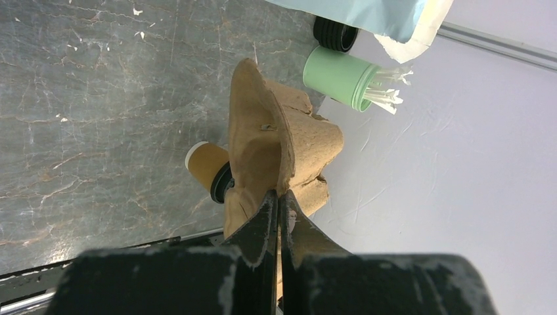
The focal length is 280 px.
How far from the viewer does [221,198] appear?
459 mm

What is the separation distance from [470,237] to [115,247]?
2.578 feet

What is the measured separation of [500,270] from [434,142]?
0.343m

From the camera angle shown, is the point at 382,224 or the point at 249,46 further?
the point at 382,224

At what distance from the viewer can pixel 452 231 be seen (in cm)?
72.1

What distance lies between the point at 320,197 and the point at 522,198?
73.3 centimetres

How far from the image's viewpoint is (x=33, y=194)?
0.321m

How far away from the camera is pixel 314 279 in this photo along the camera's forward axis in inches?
1.25

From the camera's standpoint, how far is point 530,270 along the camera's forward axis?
65.3cm

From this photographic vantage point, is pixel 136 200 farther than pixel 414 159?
No

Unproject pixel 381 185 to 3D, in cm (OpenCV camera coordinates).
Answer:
(27.9, 7.6, 80.0)

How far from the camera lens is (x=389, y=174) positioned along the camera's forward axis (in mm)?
794

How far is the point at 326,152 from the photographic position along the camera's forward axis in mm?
152

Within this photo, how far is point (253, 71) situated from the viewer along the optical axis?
15.0cm

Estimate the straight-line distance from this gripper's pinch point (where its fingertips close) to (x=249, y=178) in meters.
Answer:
0.027

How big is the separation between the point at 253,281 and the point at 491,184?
0.833m

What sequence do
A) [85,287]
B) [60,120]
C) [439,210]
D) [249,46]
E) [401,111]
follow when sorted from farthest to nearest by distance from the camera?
[401,111] → [439,210] → [249,46] → [60,120] → [85,287]

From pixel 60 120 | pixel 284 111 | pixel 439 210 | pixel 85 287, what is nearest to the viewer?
pixel 85 287

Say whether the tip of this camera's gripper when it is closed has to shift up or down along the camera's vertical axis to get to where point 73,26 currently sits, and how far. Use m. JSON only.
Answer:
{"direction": "up", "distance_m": 0.147}

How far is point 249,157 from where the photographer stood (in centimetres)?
16.6

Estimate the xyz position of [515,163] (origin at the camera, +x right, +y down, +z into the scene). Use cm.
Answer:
(56.0, 1.3, 67.7)

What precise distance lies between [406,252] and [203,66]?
688 millimetres

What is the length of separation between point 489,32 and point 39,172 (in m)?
0.920

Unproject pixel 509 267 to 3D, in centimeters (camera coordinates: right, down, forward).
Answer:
(53.9, 26.0, 66.9)

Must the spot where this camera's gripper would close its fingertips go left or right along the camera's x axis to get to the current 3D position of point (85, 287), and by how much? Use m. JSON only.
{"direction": "left", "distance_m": 0.020}

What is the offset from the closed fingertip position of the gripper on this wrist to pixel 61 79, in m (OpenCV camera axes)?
(-0.225, -0.099, 0.139)

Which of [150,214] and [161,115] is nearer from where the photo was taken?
[161,115]
